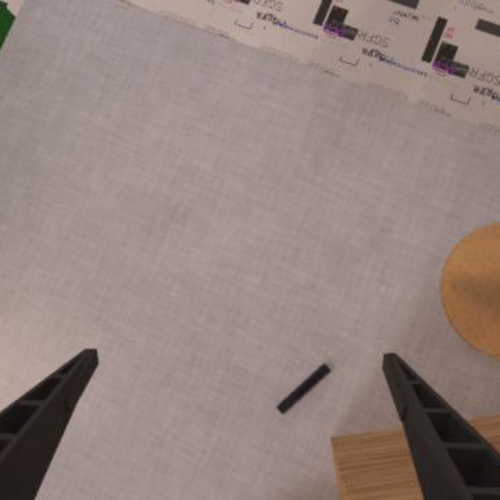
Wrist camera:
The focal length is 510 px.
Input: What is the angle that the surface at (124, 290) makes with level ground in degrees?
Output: 0
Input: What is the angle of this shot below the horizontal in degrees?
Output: 81
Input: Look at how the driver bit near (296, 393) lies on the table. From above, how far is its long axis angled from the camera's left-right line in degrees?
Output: 42
